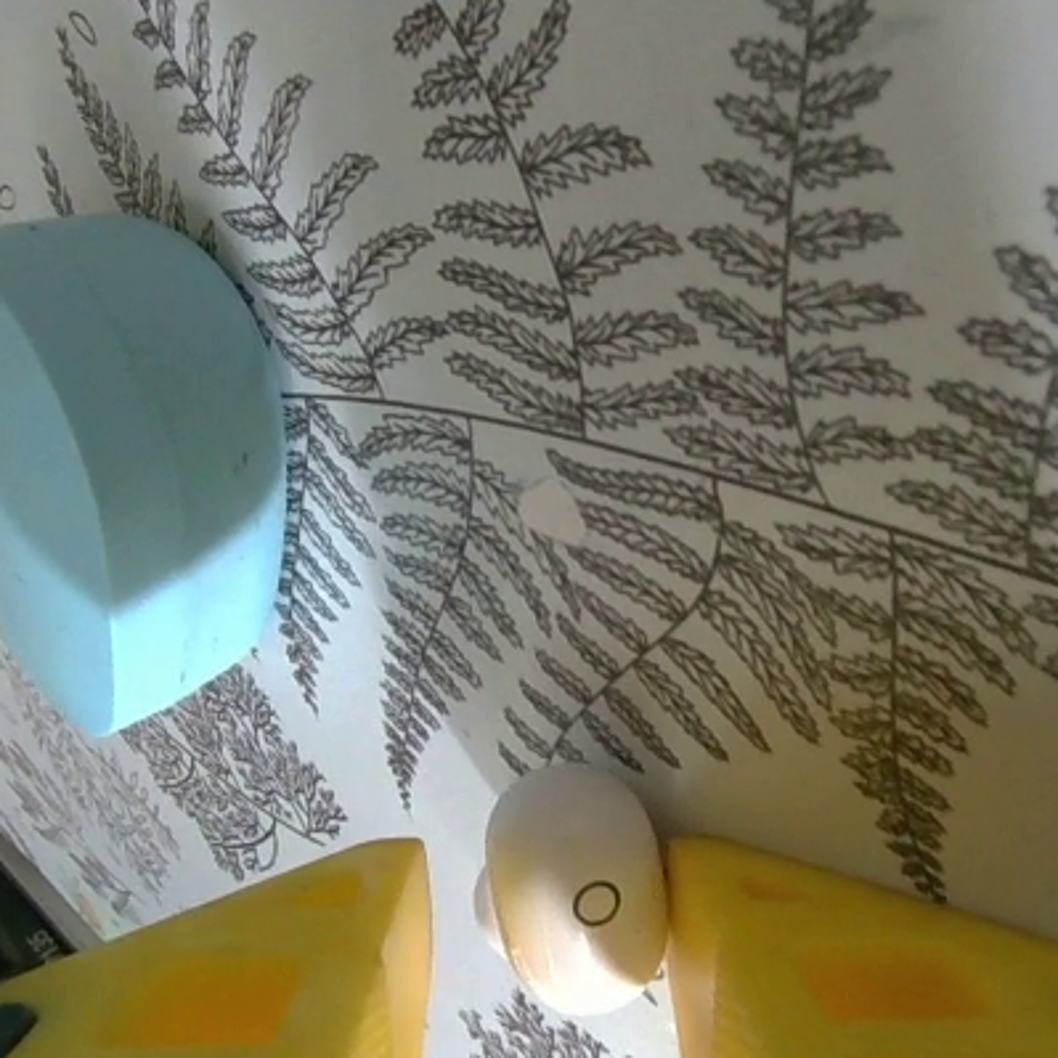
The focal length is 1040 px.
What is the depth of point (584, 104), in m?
0.070
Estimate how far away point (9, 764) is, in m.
0.273
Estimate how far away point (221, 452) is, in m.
0.101
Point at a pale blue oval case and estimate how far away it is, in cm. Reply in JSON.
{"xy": [96, 380], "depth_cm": 9.1}
